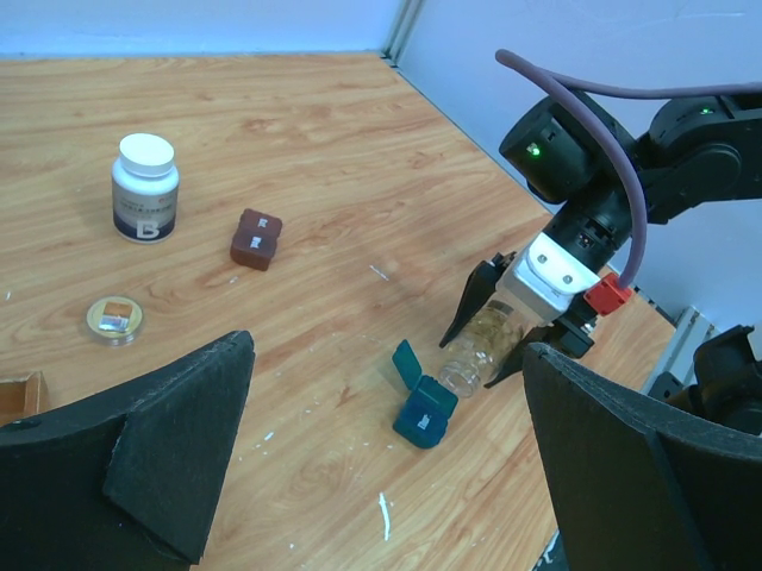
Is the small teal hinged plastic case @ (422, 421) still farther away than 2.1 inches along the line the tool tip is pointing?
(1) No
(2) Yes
2
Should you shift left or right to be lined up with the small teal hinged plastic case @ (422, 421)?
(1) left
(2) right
2
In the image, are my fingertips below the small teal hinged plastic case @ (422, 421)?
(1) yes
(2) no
2
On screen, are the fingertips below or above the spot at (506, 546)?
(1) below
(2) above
2
